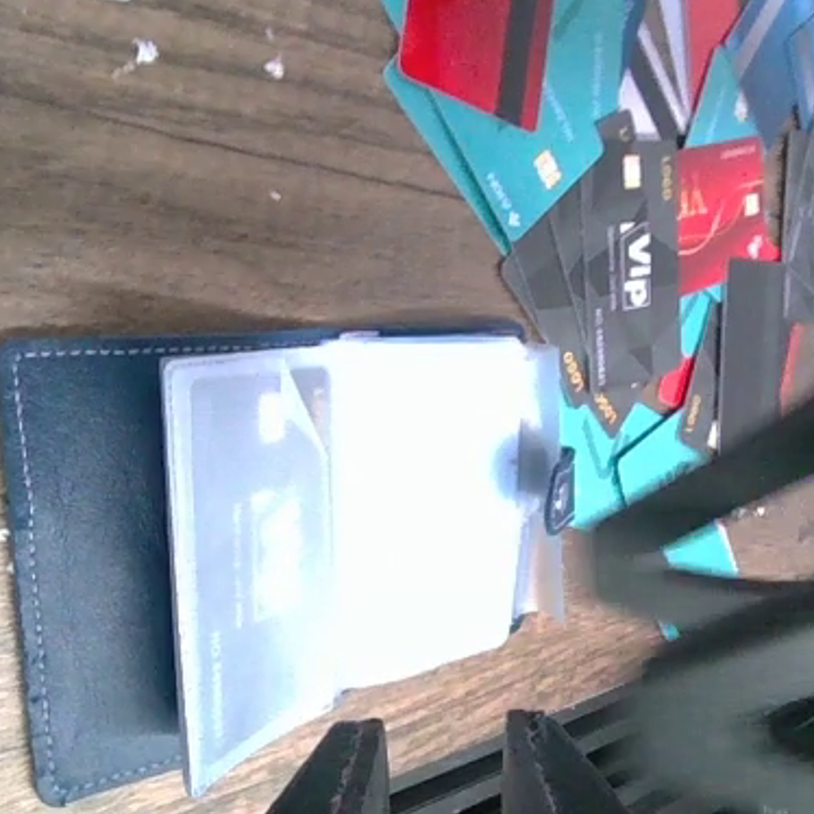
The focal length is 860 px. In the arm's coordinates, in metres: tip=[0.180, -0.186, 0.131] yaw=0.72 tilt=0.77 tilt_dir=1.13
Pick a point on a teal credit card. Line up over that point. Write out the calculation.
Teal credit card: at (523, 166)
Going straight down, the gripper lands at: (67, 553)
Offset right in the picture ~ 0.143 m
Offset up in the picture ~ 0.098 m
Picture right, in the arm's axes = (cos(yaw), sin(yaw)) = (cos(0.72), sin(0.72)) = (0.752, 0.659)
Picture up, in the arm's axes = (-sin(yaw), cos(yaw)) = (-0.659, 0.752)
Move = offset right * picture right + offset up * picture up = 0.143 * (0.752, 0.659) + 0.098 * (-0.659, 0.752) = (0.043, 0.168) m
Goal = tip + move = (0.180, -0.186) + (0.043, 0.168) = (0.223, -0.018) m
Distance to move = sqrt(0.043**2 + 0.168**2) = 0.173 m
Lined up already (within 0.02 m)? 0.173 >= 0.02, so no
